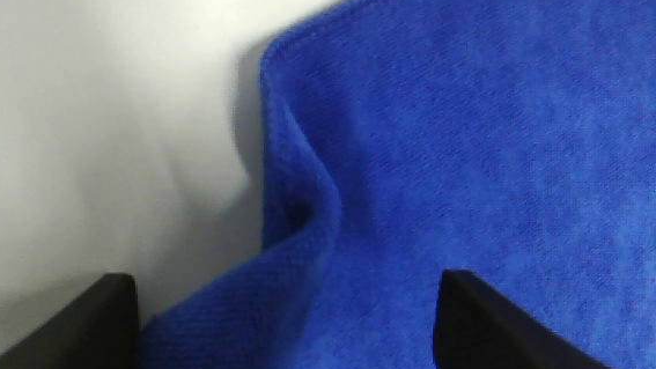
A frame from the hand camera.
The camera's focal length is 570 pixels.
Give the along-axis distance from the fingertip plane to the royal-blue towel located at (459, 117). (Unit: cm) 4.4 cm
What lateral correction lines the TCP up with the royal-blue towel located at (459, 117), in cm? 4.8 cm to the right
